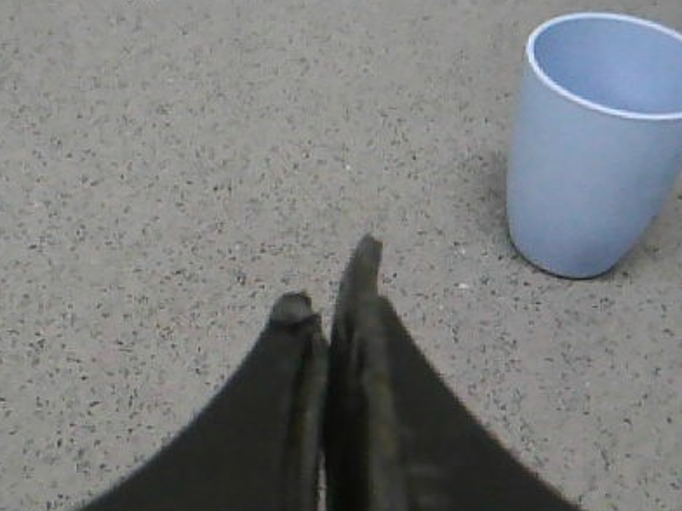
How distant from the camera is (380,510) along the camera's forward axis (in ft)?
0.25

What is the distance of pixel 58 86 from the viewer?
1.591 ft

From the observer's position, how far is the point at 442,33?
0.55 m

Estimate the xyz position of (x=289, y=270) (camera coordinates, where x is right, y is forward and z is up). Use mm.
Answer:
(-24, 396, -7)

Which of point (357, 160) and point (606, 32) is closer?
point (606, 32)

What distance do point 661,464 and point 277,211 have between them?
20.3 centimetres

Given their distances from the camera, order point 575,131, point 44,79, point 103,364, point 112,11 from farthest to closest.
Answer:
point 112,11
point 44,79
point 103,364
point 575,131

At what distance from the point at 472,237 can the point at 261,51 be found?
0.20 m

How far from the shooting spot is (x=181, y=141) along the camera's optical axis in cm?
45.6

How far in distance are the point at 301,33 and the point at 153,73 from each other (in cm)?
10.1

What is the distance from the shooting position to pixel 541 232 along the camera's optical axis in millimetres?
383

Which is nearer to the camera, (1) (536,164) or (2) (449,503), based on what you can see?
(2) (449,503)

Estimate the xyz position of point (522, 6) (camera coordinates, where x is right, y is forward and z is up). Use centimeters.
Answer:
(12.7, 58.2, 17.4)

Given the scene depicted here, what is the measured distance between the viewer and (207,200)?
0.42 m

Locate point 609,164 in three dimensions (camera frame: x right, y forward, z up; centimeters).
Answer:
(10.6, 33.6, 3.6)

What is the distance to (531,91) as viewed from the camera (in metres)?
0.34

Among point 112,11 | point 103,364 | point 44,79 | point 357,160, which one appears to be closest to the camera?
point 103,364

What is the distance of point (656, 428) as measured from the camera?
0.35 m

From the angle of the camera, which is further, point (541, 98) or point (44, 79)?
point (44, 79)

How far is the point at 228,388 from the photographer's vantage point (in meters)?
0.10

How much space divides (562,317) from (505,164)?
0.11m

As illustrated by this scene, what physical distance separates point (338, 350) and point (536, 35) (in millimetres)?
270

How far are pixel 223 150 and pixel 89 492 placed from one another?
0.20m
